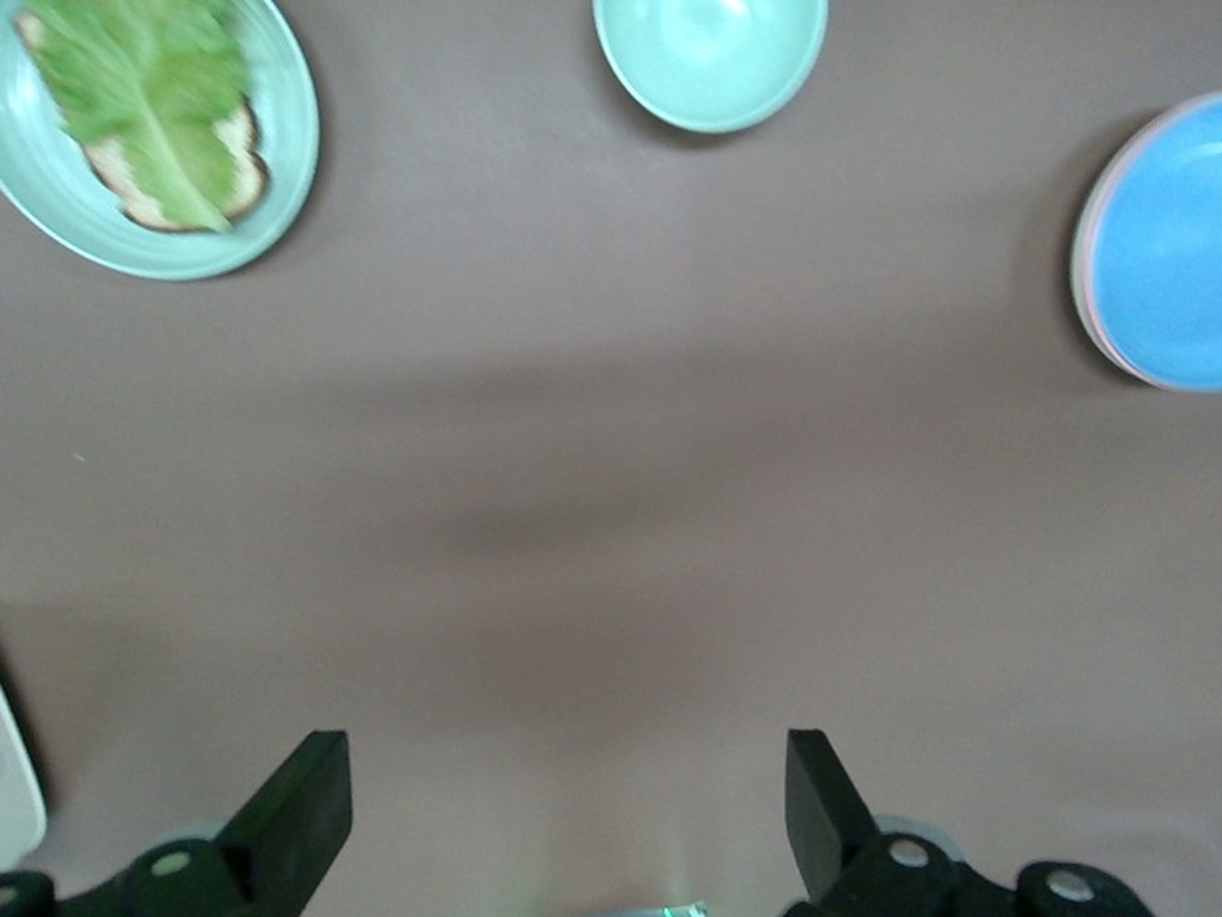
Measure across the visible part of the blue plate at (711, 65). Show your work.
Actual size ≈ 12.3 cm
Edges: (611, 66), (812, 66)
Size in the image = 812 - 611 = 201 px
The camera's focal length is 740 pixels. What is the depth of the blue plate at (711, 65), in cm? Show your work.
Depth = focal length * actual size / size in the image = 740 * 12.3 / 201 = 45.3 cm
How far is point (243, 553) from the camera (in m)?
0.55
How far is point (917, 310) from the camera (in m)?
0.54
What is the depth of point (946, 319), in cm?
54.5
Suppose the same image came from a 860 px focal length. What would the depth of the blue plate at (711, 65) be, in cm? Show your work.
Depth = focal length * actual size / size in the image = 860 * 12.3 / 201 = 52.6 cm
